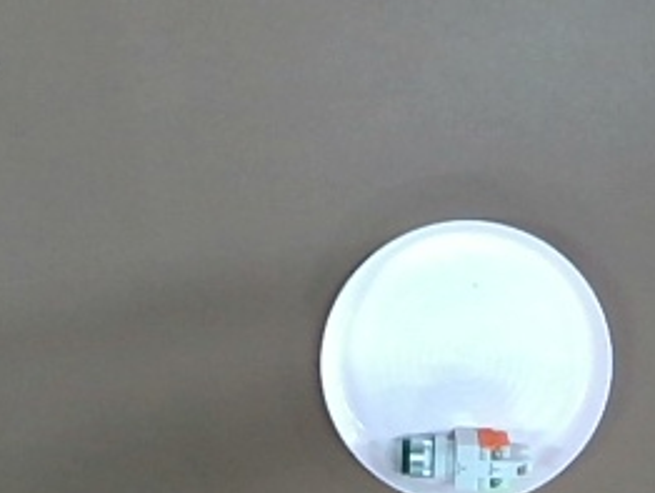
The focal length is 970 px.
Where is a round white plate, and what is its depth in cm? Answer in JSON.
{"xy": [466, 324], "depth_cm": 62.4}
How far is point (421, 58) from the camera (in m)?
0.611
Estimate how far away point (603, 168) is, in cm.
61.6
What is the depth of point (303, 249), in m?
0.626
